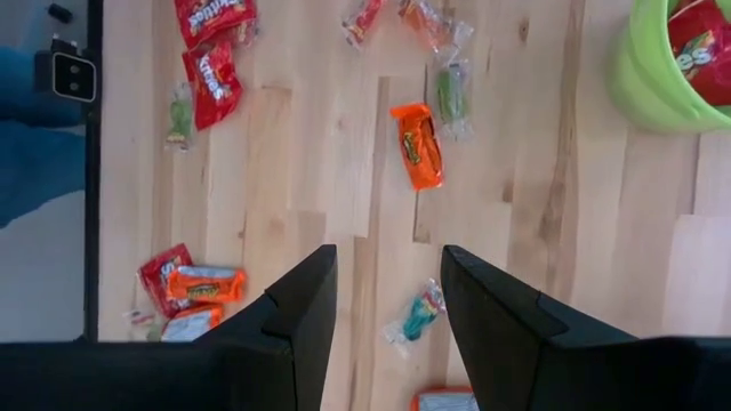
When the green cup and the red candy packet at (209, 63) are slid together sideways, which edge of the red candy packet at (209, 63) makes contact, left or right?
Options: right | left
right
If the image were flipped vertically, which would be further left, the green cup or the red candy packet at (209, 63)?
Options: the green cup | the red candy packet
the red candy packet
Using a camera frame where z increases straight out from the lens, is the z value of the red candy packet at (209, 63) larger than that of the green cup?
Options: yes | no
yes
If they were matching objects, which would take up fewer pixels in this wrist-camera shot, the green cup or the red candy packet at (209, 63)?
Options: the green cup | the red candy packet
the red candy packet
